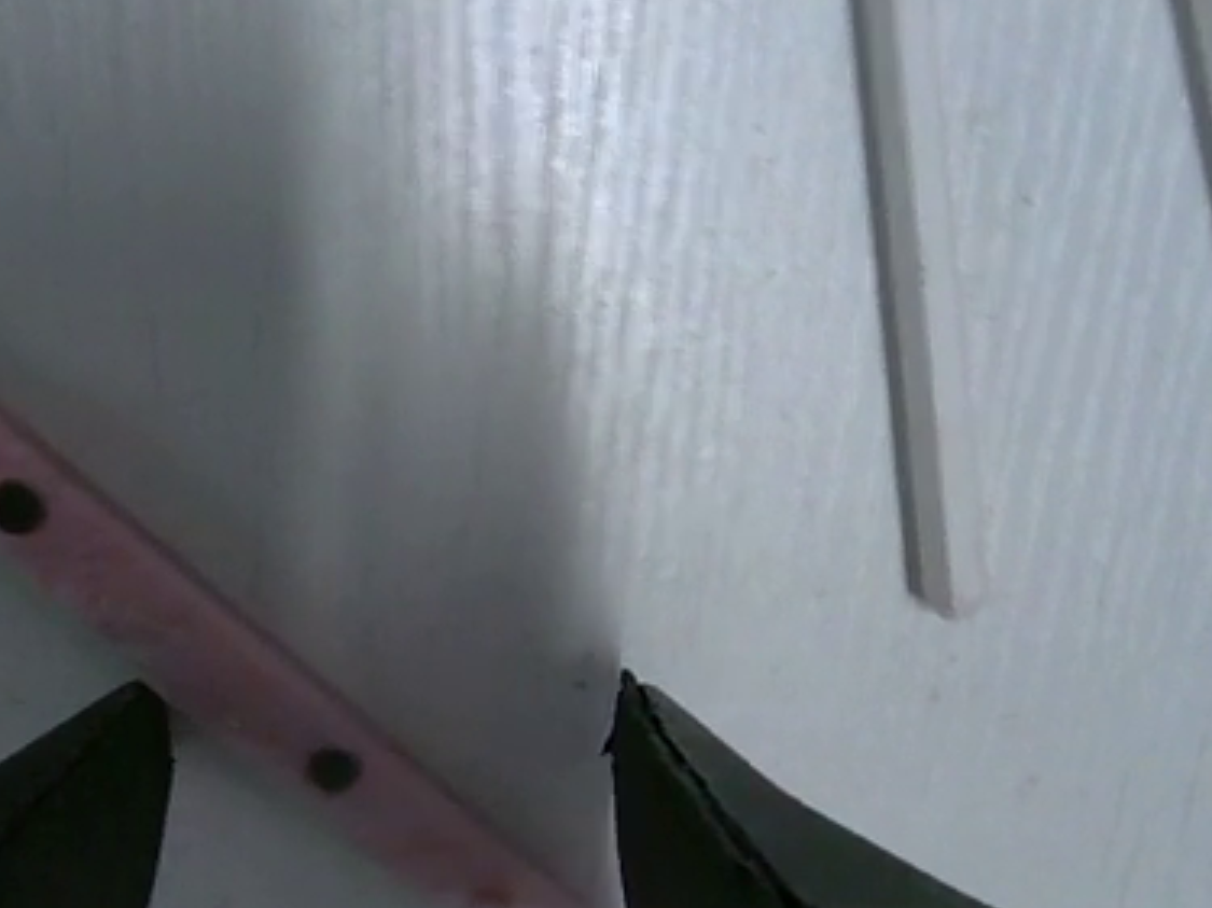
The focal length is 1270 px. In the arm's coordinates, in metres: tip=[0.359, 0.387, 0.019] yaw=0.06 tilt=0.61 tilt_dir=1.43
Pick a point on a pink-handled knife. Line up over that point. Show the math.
Pink-handled knife: at (214, 651)
Spot straight below the gripper: (384, 700)
Error right in the picture ≈ -0.020 m
Error up in the picture ≈ 0.008 m
Picture right, in the arm's axes = (cos(yaw), sin(yaw)) = (cos(0.06), sin(0.06)) = (0.998, 0.060)
Picture up, in the arm's axes = (-sin(yaw), cos(yaw)) = (-0.060, 0.998)
Move = error right × picture right + error up × picture up = -0.020 × (0.998, 0.060) + 0.008 × (-0.060, 0.998) = (-0.020, 0.007) m
Goal = tip + move = (0.359, 0.387) + (-0.020, 0.007) = (0.339, 0.394) m
Length of the move = √((-0.020)² + 0.007²) = 0.021 m
Lined up already (within 0.02 m)? 0.021 ≥ 0.02, so no
